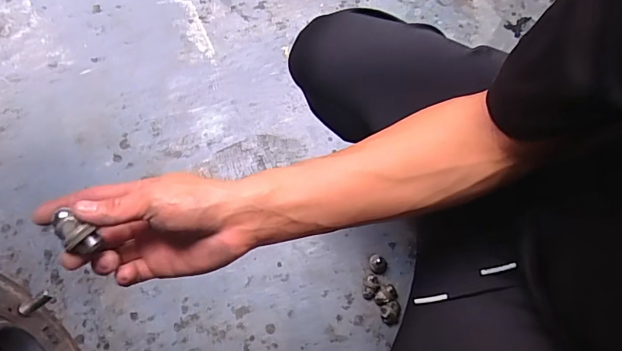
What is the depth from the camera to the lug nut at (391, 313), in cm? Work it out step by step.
Edge pixels: (390, 301), (390, 325)
Actual size parallel to the image plane ~ 3.9 cm
Size in the image = 325 - 301 = 24 px
Focal length ~ 430 px
Distance = focal length * actual size / size in the image = 430 * 3.9 / 24 = 69.9 cm
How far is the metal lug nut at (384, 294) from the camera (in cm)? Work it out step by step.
Edge pixels: (373, 299), (396, 289)
Actual size parallel to the image plane ~ 4.0 cm
Size in the image = sqrt((396 - 373)**2 + (299 - 289)**2) = 25 px
Distance = focal length * actual size / size in the image = 430 * 4.0 / 25 = 68.8 cm
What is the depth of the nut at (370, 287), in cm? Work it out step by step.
Edge pixels: (370, 273), (370, 299)
Actual size parallel to the image plane ~ 4.3 cm
Size in the image = 299 - 273 = 26 px
Distance = focal length * actual size / size in the image = 430 * 4.3 / 26 = 71.1 cm
